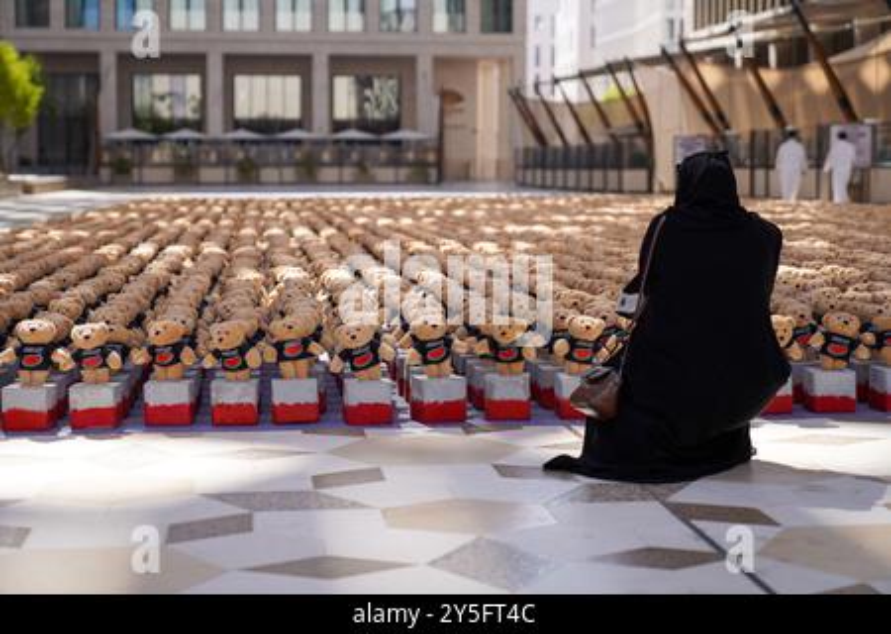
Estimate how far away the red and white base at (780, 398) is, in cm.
723.2
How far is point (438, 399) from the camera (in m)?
7.016
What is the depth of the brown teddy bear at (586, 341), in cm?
723.0
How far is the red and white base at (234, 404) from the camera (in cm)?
691.4
